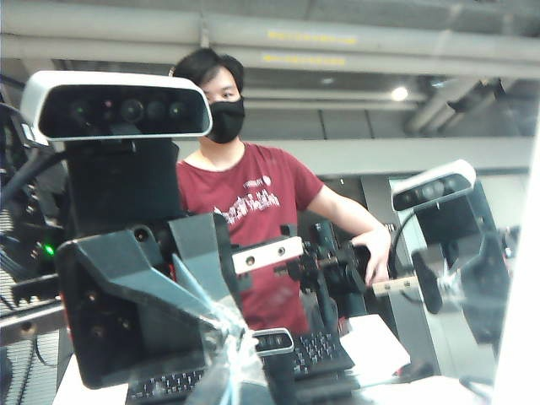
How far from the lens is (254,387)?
79mm

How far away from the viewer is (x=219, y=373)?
0.271 feet
